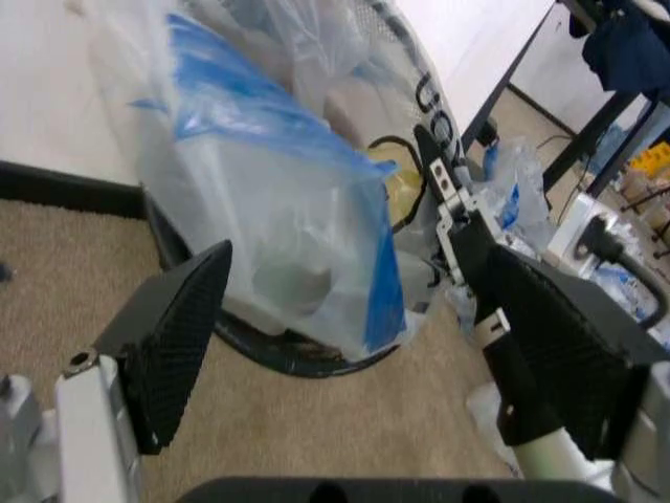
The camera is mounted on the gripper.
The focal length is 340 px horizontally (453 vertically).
> Say which is nearer to the lens: pixel (333, 438) or pixel (407, 224).
pixel (407, 224)
> What depth would a depth sensor at the camera report for pixel (450, 469)? Measure in centimeters.
~64.4 centimeters
> Depth check: is pixel (521, 193) in front of pixel (428, 117) from the camera's point of view?
no
> Pixel (364, 432): more than 30 centimeters from the lens or not?
yes
> How far back from the lens is pixel (124, 186)? Measure in centimeters.
~52.4 centimeters
> dist pixel (364, 432) to pixel (450, 469)? Measure in centimeters.
~19.2 centimeters
